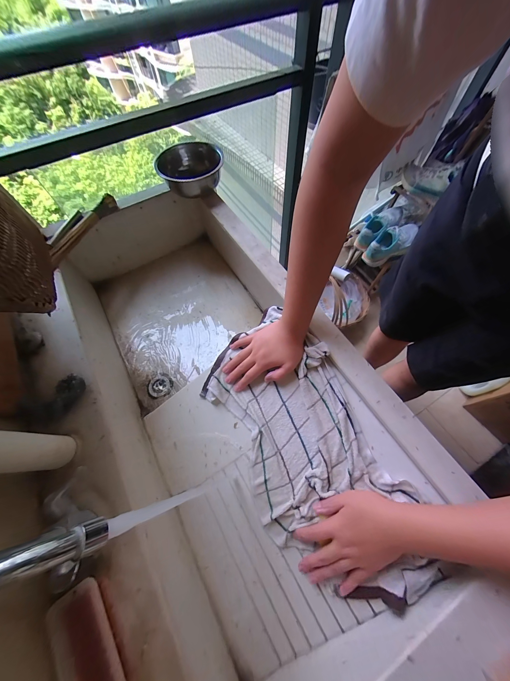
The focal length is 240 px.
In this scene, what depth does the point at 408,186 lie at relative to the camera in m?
1.077

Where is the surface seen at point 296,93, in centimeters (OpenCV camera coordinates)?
(12.7, -75.6, 72.1)

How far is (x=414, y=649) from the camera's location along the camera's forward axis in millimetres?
283

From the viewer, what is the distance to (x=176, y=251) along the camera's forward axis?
85.8cm

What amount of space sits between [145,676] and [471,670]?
38.5cm

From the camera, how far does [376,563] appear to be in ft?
1.150

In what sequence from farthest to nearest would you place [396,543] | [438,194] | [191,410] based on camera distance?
[438,194] > [191,410] > [396,543]

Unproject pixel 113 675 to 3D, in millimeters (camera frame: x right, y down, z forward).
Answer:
(-163, 384, 271)

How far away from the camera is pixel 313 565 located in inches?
15.24

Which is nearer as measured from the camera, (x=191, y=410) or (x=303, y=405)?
(x=303, y=405)

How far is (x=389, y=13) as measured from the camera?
7.11 inches

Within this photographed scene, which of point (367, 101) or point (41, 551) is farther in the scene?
point (367, 101)

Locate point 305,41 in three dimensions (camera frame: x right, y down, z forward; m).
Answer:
(0.135, -0.796, 0.629)

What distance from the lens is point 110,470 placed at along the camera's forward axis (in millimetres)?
376

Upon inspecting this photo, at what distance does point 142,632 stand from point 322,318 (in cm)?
53.3

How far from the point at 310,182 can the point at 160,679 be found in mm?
633

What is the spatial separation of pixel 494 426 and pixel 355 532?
120.9 cm

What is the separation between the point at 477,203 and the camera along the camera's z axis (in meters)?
0.362

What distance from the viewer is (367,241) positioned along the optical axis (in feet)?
3.623

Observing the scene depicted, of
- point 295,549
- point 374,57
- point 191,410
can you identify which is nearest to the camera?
point 374,57

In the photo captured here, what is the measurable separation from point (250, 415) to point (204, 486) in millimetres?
174

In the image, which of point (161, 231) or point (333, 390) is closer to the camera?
point (333, 390)

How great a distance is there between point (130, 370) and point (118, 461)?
1.067ft
